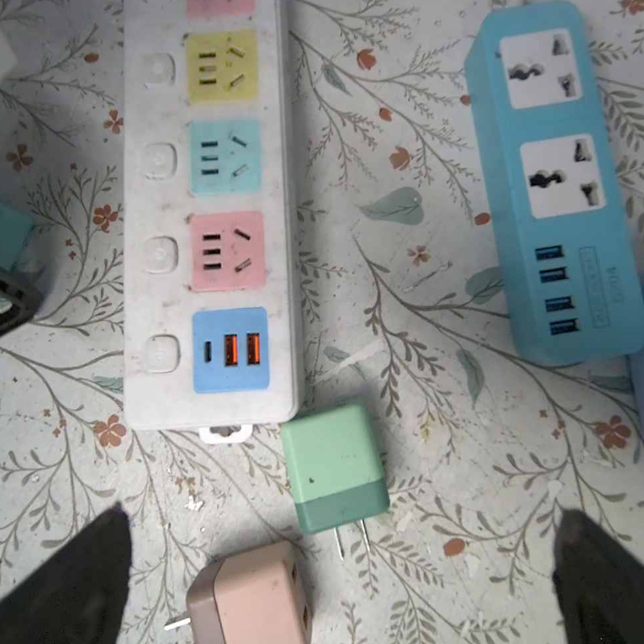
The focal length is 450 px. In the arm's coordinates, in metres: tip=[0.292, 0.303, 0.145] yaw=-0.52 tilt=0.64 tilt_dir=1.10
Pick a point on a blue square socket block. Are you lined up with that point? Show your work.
Blue square socket block: at (232, 343)
Spot straight below the gripper: (348, 444)
Offset right in the image ≈ -0.052 m
Offset up in the image ≈ 0.042 m
Image right, in the arm's axes = (cos(yaw), sin(yaw)) = (cos(-0.52), sin(-0.52)) = (0.868, -0.497)
Image up, in the arm's axes = (-sin(yaw), cos(yaw)) = (0.497, 0.868)
Move = offset right * image right + offset up * image up = -0.052 * (0.868, -0.497) + 0.042 * (0.497, 0.868) = (-0.024, 0.062) m
Goal = tip + move = (0.292, 0.303) + (-0.024, 0.062) = (0.268, 0.365) m
Length of the move = sqrt((-0.024)^2 + 0.062^2) = 0.066 m
Lined up (within 0.02 m)? 0.066 >= 0.02, so no
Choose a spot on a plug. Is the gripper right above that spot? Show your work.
Plug: at (246, 616)
Spot straight below the gripper: (348, 444)
Offset right in the image ≈ -0.043 m
Offset up in the image ≈ -0.066 m
Image right, in the arm's axes = (cos(yaw), sin(yaw)) = (cos(-0.52), sin(-0.52)) = (0.868, -0.497)
Image up, in the arm's axes = (-sin(yaw), cos(yaw)) = (0.497, 0.868)
Move = offset right * image right + offset up * image up = -0.043 * (0.868, -0.497) + (-0.066) * (0.497, 0.868) = (-0.070, -0.036) m
Goal = tip + move = (0.292, 0.303) + (-0.070, -0.036) = (0.222, 0.267) m
Length of the move = sqrt((-0.070)^2 + (-0.036)^2) = 0.079 m
Lined up (within 0.02 m)? 0.079 >= 0.02, so no
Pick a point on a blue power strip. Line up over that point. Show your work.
Blue power strip: at (564, 244)
Spot straight below the gripper: (348, 444)
Offset right in the image ≈ 0.098 m
Offset up in the image ≈ 0.083 m
Image right, in the arm's axes = (cos(yaw), sin(yaw)) = (cos(-0.52), sin(-0.52)) = (0.868, -0.497)
Image up, in the arm's axes = (-sin(yaw), cos(yaw)) = (0.497, 0.868)
Move = offset right * image right + offset up * image up = 0.098 * (0.868, -0.497) + 0.083 * (0.497, 0.868) = (0.126, 0.023) m
Goal = tip + move = (0.292, 0.303) + (0.126, 0.023) = (0.418, 0.326) m
Length of the move = sqrt(0.126^2 + 0.023^2) = 0.128 m
Lined up to begin with (within 0.02 m)? 0.128 >= 0.02, so no
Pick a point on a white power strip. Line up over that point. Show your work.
White power strip: at (211, 279)
Spot straight below the gripper: (348, 444)
Offset right in the image ≈ -0.061 m
Offset up in the image ≈ 0.069 m
Image right, in the arm's axes = (cos(yaw), sin(yaw)) = (cos(-0.52), sin(-0.52)) = (0.868, -0.497)
Image up, in the arm's axes = (-sin(yaw), cos(yaw)) = (0.497, 0.868)
Move = offset right * image right + offset up * image up = -0.061 * (0.868, -0.497) + 0.069 * (0.497, 0.868) = (-0.019, 0.090) m
Goal = tip + move = (0.292, 0.303) + (-0.019, 0.090) = (0.273, 0.393) m
Length of the move = sqrt((-0.019)^2 + 0.090^2) = 0.092 m
Lined up to begin with (within 0.02 m)? 0.092 >= 0.02, so no
